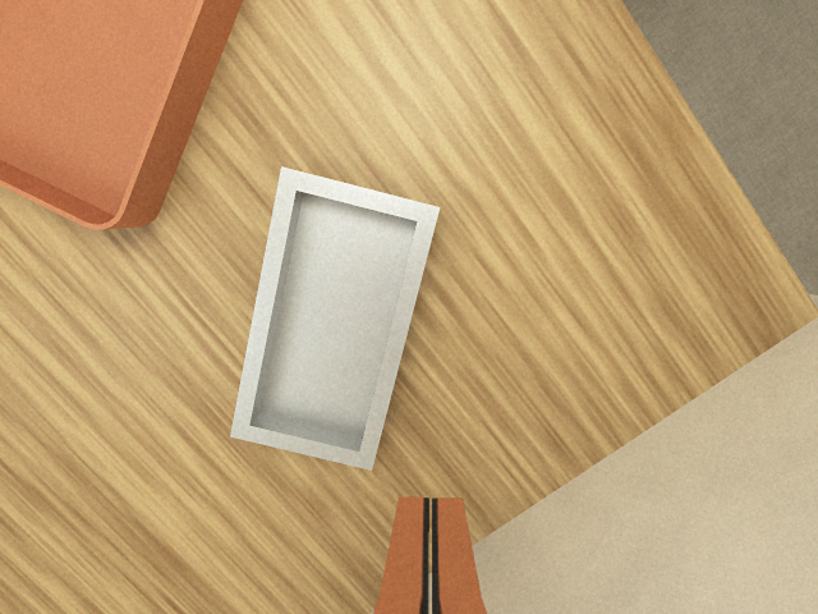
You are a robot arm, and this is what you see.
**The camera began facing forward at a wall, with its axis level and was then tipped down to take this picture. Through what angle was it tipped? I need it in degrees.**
About 78 deg

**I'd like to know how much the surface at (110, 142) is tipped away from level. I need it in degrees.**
About 0 deg

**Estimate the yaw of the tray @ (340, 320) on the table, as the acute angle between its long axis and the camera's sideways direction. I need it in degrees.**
About 76 deg

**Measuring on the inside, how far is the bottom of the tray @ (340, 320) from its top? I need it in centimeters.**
About 1.4cm

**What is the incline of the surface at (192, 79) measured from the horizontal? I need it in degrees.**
About 90 deg

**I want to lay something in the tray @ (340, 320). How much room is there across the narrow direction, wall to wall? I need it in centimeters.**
About 5.4cm

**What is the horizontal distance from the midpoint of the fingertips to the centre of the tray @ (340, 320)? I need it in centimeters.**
About 4.7cm

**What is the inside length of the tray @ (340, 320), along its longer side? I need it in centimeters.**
About 11.2cm

